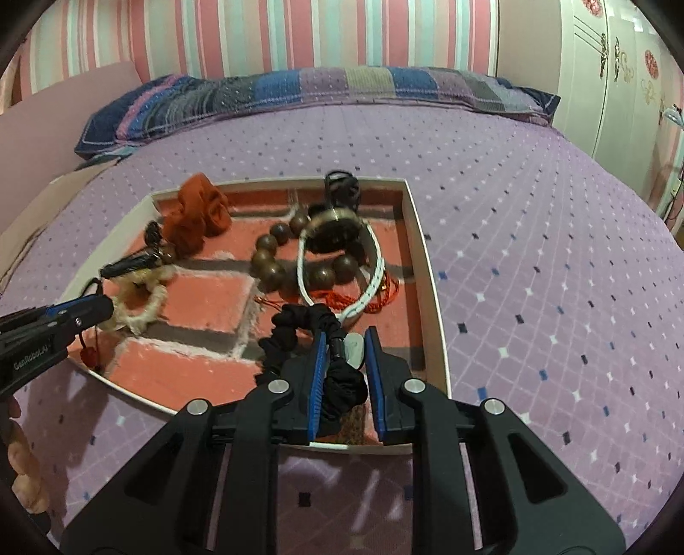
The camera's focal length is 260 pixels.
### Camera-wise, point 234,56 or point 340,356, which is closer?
point 340,356

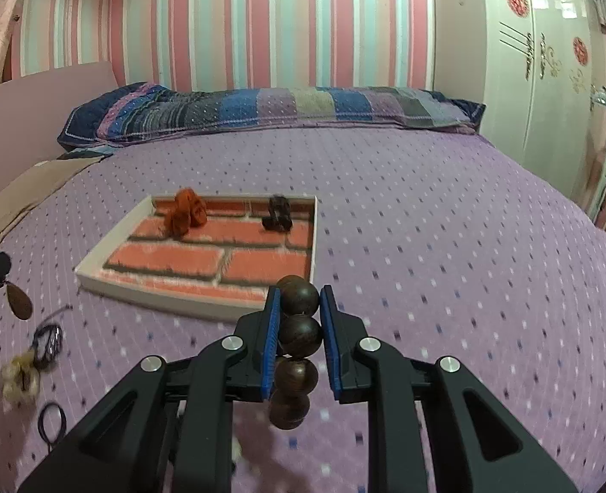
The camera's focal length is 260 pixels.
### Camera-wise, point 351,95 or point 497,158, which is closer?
point 497,158

